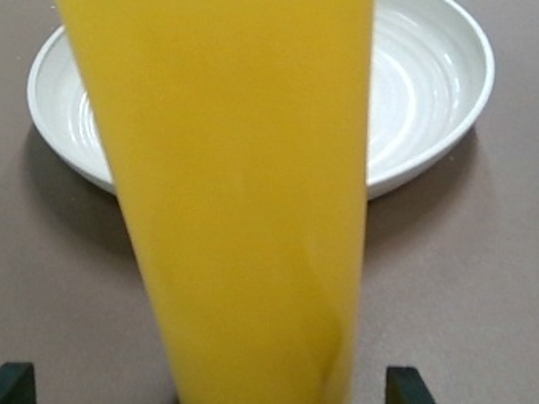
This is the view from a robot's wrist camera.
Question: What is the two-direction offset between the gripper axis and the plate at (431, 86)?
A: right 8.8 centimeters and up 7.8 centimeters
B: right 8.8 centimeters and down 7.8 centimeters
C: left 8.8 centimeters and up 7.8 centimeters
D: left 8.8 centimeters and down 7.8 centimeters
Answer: A: right 8.8 centimeters and up 7.8 centimeters

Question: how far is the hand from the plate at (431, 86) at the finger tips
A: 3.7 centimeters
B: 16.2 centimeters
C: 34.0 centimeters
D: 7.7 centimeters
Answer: B: 16.2 centimeters

